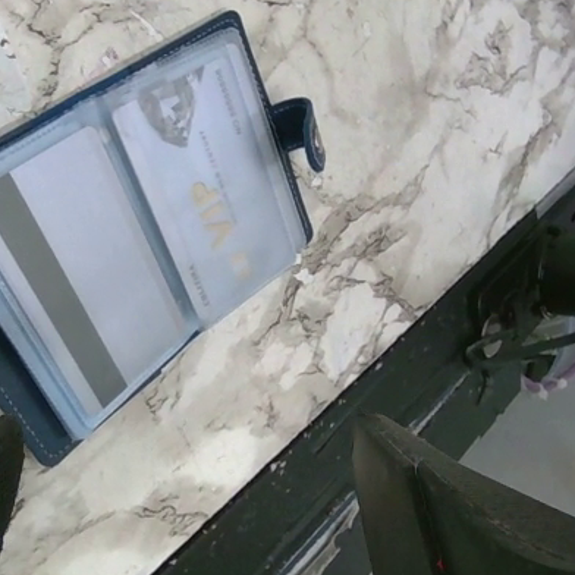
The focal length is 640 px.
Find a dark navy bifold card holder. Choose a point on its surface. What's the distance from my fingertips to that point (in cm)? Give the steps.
Where the fingertips would meet: at (186, 429), depth ≈ 14.9 cm
Dark navy bifold card holder: at (88, 239), depth ≈ 21.4 cm
Ahead = object depth − fingertip depth = 21.4 − 14.9 = 6.5 cm
Right of the fingertips ≈ -3.6 cm
Down from the fingertips ≈ -5.6 cm
Straight-line distance = √(ahead² + right² + down²) = √(6.5² + (-3.6)² + (-5.6)²) = 9.3 cm
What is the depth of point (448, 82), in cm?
35.9
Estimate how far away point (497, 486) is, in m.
0.10
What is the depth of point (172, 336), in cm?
24.7
